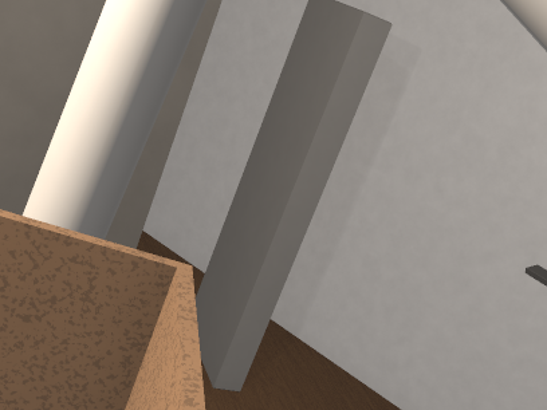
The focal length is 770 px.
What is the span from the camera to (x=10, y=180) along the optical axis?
838 mm

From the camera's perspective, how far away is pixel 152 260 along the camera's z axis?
489mm

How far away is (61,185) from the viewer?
0.595m

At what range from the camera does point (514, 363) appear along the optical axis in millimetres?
2766

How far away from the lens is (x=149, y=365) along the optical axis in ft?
1.564

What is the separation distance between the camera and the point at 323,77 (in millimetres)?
2456

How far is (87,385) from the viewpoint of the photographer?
51.1 cm

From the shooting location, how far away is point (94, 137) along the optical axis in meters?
0.584
